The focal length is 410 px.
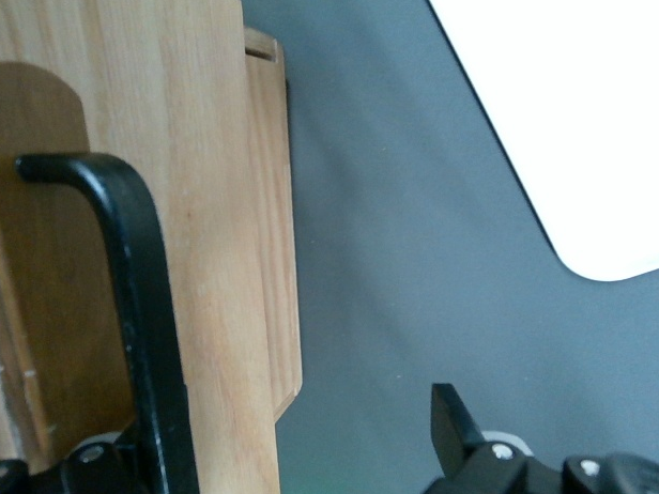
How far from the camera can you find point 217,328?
160 millimetres

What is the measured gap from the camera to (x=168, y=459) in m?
0.10

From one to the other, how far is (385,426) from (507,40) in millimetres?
366

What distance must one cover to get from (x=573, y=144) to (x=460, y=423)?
25.9 cm

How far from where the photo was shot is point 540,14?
0.28 m

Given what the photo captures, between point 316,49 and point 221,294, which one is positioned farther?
point 316,49

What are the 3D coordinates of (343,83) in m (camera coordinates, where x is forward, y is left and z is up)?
(0.347, -0.012, 0.137)

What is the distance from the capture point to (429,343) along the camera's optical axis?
0.38 m

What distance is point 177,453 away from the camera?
0.11 metres

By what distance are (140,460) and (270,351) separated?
26.6 cm

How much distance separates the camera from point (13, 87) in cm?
10.6

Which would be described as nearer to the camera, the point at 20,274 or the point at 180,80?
the point at 20,274

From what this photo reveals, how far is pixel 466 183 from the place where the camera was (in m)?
0.33

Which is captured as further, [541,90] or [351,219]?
[351,219]

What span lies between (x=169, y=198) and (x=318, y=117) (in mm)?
247

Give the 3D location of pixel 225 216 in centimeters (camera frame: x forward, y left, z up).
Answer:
(16.4, 4.1, 1.2)

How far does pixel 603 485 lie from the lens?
0.08 meters

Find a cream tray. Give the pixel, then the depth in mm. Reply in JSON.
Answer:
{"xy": [563, 112], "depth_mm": 289}
